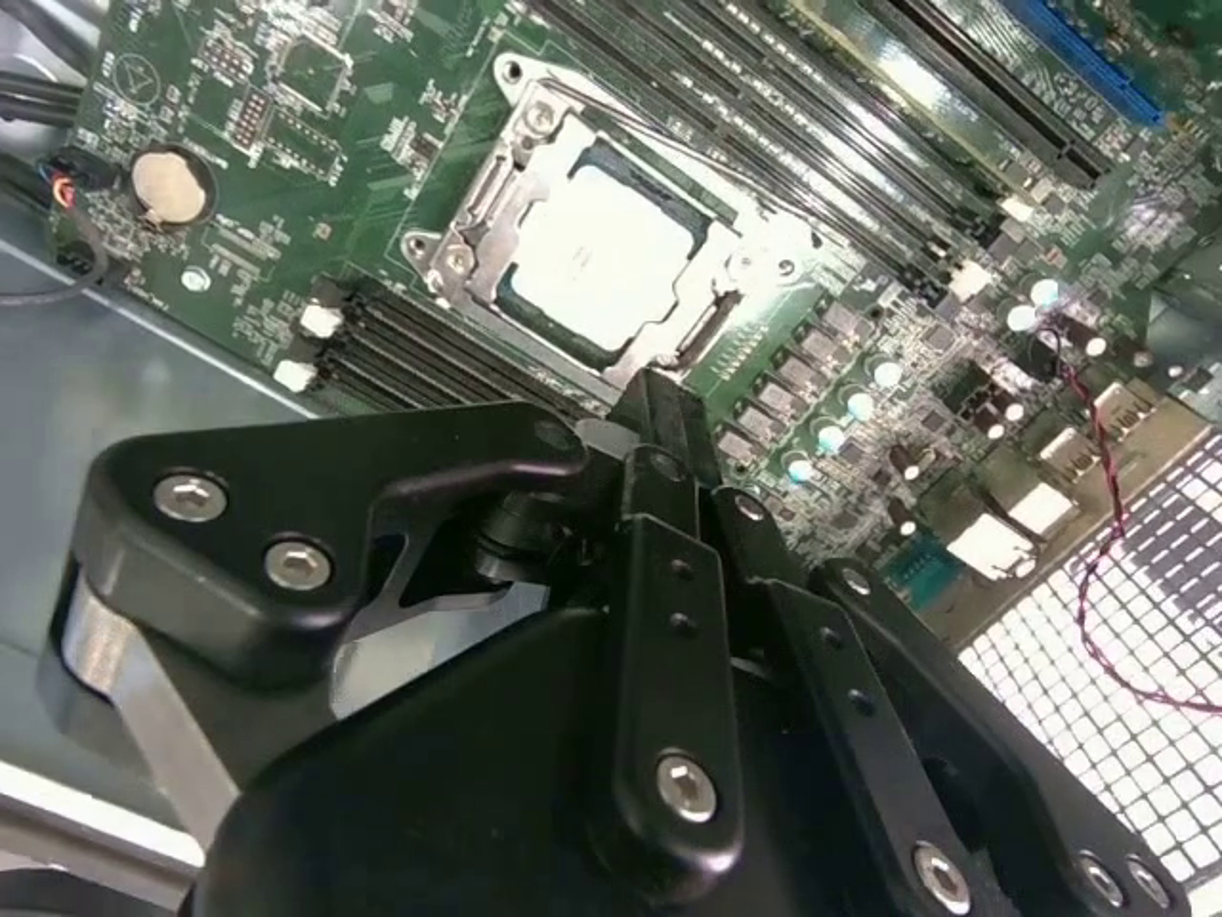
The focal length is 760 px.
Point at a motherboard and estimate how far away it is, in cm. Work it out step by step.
Position in the image: (863, 218)
Edges: (146, 302), (1200, 302)
Apparent span = 1200 - 146 = 1054 px
Physical span: about 32.0 cm
Distance = focal length * physical span / apparent span = 760 * 32.0 / 1054 = 23.1 cm
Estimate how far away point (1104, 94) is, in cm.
20.2
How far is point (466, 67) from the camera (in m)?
0.204
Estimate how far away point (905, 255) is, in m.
0.223
